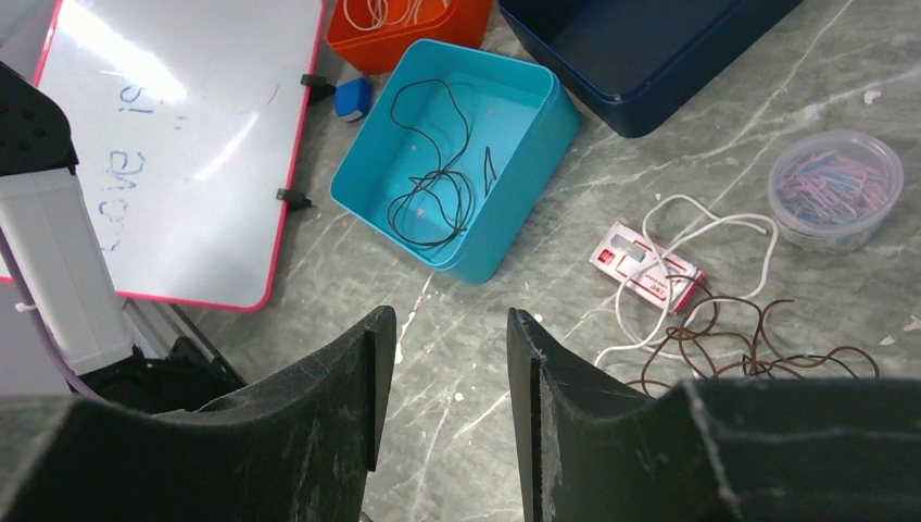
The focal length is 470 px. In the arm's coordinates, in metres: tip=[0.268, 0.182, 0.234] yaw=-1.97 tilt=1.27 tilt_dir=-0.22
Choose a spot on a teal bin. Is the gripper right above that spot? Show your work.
Teal bin: at (484, 108)
Spot straight below the gripper: (623, 381)
Offset right in the picture: about -0.104 m
Offset up in the picture: about 0.267 m
Picture right, in the arm's axes = (cos(yaw), sin(yaw)) = (cos(-1.97), sin(-1.97)) = (-0.389, -0.921)
Picture up, in the arm's axes = (-sin(yaw), cos(yaw)) = (0.921, -0.389)
Move = offset right * picture right + offset up * picture up = -0.104 * (-0.389, -0.921) + 0.267 * (0.921, -0.389) = (0.286, -0.008) m
New position = tip + move = (0.268, 0.182) + (0.286, -0.008) = (0.554, 0.174) m
Length of the move = sqrt(0.286^2 + (-0.008)^2) = 0.286 m
Lined up (within 0.02 m)? 0.286 >= 0.02, so no
